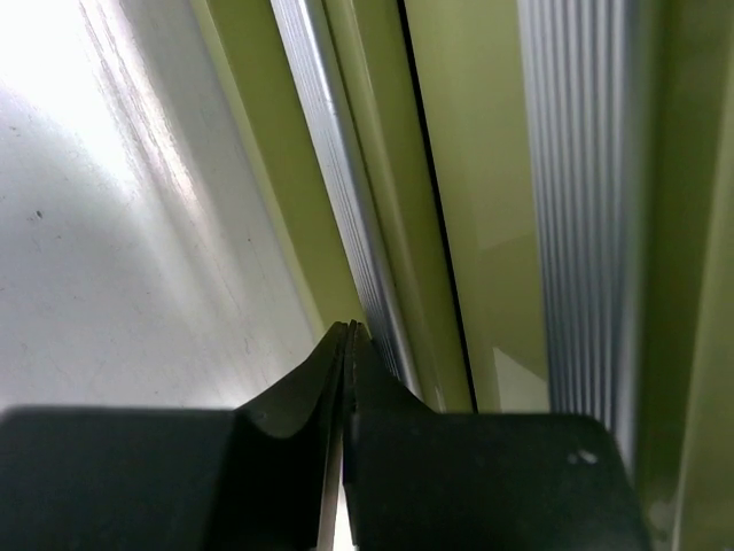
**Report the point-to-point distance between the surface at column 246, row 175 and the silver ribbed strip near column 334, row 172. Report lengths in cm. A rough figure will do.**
7 cm

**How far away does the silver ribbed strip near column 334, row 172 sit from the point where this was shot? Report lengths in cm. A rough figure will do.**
10 cm

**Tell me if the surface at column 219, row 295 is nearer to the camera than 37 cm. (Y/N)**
Y

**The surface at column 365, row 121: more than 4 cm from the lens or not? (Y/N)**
Y

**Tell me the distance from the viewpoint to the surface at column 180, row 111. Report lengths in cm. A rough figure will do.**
14 cm

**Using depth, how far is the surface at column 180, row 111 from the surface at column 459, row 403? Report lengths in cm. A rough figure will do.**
12 cm

